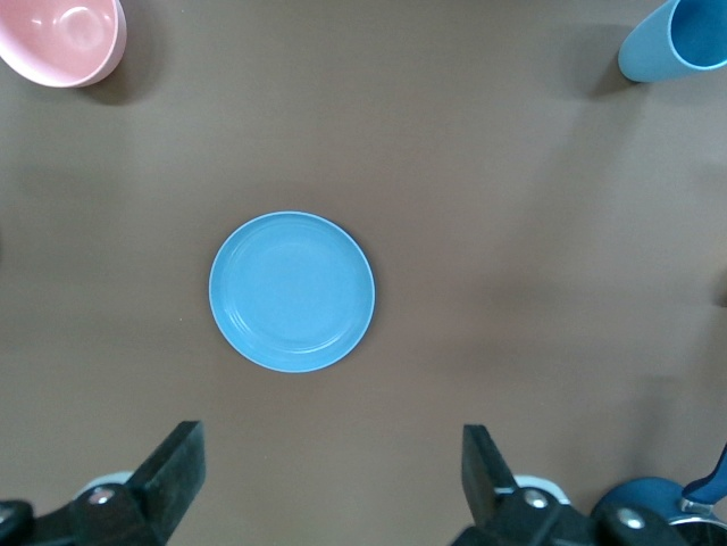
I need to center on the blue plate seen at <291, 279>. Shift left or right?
Left
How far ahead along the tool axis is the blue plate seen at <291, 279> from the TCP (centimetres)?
Around 38.3 cm
